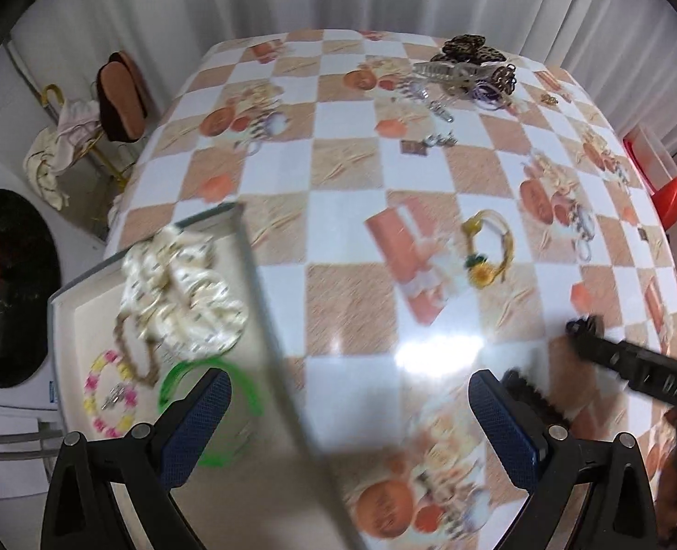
Which is nearest the camera out of the surface at (351, 519) and the surface at (148, 394)?
Answer:
the surface at (351, 519)
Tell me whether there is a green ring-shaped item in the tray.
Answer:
Yes, there is a bright green ring-shaped item in the tray.
Depth comparison between the tray located at (258, 287) and the cream scrunchie located at (184, 287): which is farther?
Answer:
the tray
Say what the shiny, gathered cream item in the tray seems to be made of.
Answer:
It seems to be made of a satin-like fabric.
What depth would a depth sensor at the camera report for the surface at (332, 399)?
Answer:
17.7 cm
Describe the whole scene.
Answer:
A table with a checked, patterned covering holds small accessories, some loose and some in a pale tray with a grey rim. Black gripper fingers with dark blue pads reach in from the bottom, and another dark mechanical part is at the right. Pale curtains hang behind the table.
